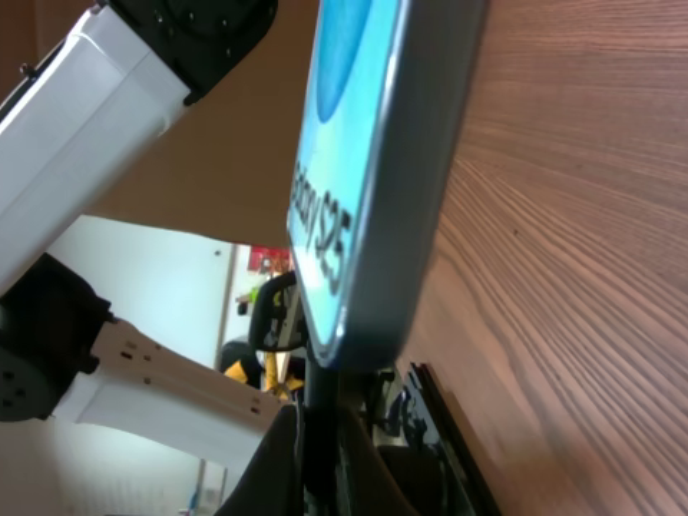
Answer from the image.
Estimate the distance between the camera and pixel column 159, row 466. Round it.
298 cm
What's the depth of pixel column 349, row 437 in this frame? Round it.
8 cm
what depth is pixel column 178, row 490 at
Round it.
306 cm
